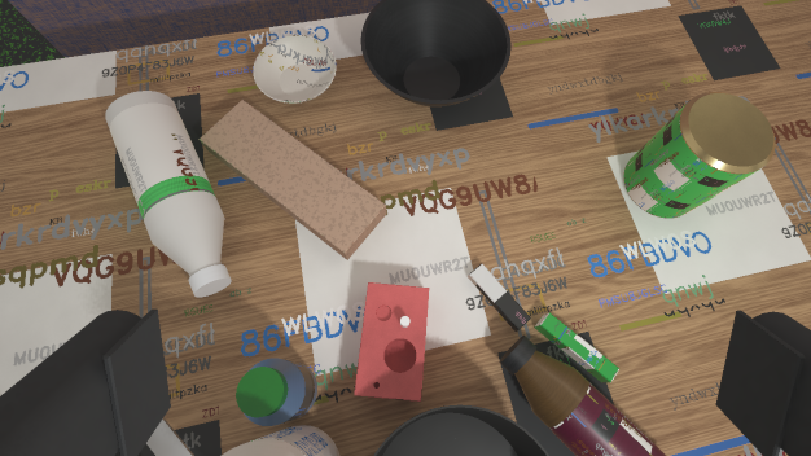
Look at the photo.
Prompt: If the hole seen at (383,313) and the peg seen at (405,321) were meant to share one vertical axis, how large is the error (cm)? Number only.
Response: 1.9

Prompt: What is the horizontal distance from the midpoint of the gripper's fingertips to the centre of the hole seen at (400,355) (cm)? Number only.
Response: 2.0

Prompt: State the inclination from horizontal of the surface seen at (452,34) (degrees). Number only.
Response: 58

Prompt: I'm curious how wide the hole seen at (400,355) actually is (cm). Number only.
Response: 2.6

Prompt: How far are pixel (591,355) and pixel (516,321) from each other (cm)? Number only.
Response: 6.5

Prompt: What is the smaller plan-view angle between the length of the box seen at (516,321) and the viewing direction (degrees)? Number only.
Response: 42

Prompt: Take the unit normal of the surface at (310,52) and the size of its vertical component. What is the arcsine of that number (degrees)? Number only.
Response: 48

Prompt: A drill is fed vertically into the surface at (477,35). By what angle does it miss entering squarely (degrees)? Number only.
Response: 59

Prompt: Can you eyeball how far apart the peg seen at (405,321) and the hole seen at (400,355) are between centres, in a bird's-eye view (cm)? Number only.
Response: 2.5

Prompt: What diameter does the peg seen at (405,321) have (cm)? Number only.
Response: 0.8

